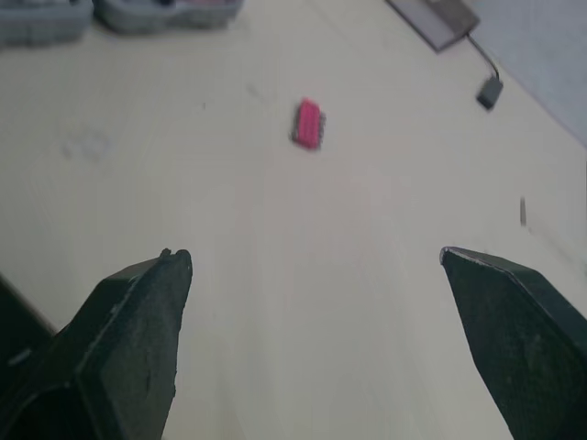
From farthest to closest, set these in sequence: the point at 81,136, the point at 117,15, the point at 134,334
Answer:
the point at 117,15 → the point at 81,136 → the point at 134,334

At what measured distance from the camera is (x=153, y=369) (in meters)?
0.070

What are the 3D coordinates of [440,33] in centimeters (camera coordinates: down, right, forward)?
(-27.2, 21.5, 52.1)

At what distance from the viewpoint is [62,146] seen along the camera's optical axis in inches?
7.11

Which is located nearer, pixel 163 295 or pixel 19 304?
pixel 163 295

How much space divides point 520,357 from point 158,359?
7.0cm

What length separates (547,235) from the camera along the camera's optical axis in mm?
402

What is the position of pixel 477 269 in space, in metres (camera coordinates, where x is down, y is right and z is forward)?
(0.011, 0.042, 0.081)

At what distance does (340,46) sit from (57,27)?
27.1cm

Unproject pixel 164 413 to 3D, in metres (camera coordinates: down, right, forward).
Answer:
(0.040, -0.027, 0.073)

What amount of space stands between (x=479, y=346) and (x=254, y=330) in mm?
118

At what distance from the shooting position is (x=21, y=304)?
0.139 m

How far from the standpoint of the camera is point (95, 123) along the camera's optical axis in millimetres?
196

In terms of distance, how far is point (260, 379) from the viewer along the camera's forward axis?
16.8 cm

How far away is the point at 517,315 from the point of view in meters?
0.067

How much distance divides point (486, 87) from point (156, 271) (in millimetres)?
583

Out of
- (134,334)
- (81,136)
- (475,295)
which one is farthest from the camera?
(81,136)

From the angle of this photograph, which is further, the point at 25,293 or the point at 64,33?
the point at 64,33

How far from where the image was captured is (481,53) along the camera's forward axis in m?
0.623

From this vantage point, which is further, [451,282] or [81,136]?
[81,136]

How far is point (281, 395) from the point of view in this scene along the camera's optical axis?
0.168 metres

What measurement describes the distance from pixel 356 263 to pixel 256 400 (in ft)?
0.343
